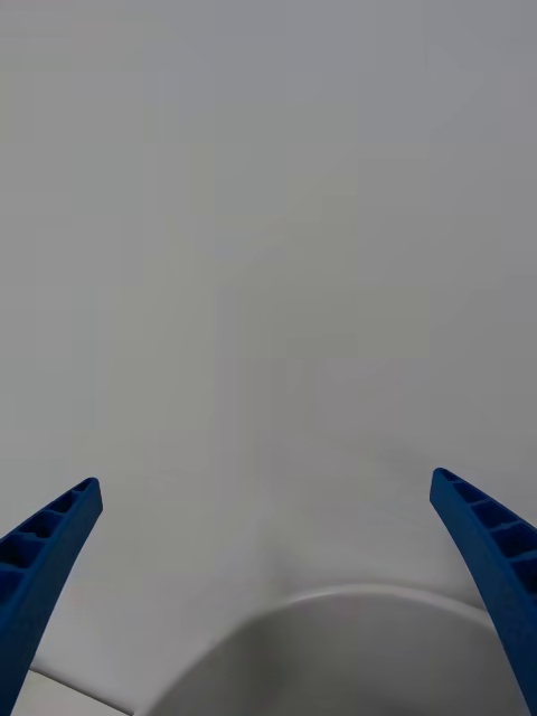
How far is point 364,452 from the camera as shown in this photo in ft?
0.67

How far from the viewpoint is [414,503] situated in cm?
20.1

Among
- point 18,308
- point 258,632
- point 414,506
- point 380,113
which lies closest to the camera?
point 380,113

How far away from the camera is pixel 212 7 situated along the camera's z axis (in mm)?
194

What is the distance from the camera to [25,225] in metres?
0.25

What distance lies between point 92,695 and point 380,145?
1.143 ft

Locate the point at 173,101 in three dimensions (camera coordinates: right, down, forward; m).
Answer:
(-0.044, -0.122, 0.206)

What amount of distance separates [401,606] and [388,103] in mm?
226

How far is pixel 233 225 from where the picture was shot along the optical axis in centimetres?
20.5

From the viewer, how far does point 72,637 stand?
283 millimetres

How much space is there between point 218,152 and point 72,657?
0.32 m

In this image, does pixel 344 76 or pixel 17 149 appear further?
pixel 17 149

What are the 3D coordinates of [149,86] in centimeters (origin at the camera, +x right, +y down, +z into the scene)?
(-5.7, -13.1, 20.9)

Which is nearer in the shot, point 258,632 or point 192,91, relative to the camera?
point 192,91

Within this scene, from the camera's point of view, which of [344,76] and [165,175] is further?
[165,175]

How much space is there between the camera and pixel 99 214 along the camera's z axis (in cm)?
22.9

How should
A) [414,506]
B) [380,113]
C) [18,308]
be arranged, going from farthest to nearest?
[18,308] → [414,506] → [380,113]

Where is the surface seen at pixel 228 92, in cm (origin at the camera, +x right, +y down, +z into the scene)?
(-1.7, -12.1, 19.7)

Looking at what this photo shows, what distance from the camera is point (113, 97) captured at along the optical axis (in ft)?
0.71

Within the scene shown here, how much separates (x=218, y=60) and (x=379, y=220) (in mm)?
104

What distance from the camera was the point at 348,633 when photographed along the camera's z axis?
0.22m

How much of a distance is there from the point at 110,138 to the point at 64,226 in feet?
0.18

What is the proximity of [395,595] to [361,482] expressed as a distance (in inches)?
2.29
